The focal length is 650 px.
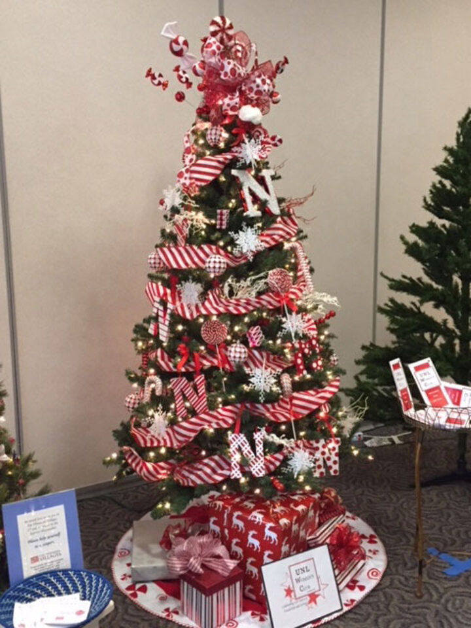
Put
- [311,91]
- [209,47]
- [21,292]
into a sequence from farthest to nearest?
[311,91] > [21,292] > [209,47]

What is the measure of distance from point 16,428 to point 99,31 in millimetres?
1847

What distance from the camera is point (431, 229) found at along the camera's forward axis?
330 centimetres

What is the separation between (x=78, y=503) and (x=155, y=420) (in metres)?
0.99

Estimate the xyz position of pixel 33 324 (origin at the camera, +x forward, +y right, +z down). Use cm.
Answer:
(297, -92, 5)

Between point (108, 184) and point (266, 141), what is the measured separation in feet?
3.23

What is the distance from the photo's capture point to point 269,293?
7.77 ft

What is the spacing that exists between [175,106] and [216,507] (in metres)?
1.93

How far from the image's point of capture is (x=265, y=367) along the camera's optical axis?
239cm

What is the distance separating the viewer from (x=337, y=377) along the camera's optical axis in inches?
99.2

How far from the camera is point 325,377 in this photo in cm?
246

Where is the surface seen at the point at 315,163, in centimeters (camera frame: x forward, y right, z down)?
(376, 46, -86)

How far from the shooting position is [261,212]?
2430 mm

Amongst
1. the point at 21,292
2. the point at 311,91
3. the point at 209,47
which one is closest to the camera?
the point at 209,47

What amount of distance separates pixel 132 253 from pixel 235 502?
1386 millimetres

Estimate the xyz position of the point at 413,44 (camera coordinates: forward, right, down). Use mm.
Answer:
(4027, 1097, -1662)

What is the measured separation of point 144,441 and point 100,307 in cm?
90

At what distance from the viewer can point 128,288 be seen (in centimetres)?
323

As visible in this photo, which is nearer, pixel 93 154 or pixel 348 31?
pixel 93 154

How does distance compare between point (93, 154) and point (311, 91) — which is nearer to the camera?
point (93, 154)

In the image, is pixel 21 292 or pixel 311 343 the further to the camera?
pixel 21 292

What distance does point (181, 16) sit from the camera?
315 centimetres

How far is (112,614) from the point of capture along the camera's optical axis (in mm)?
2275
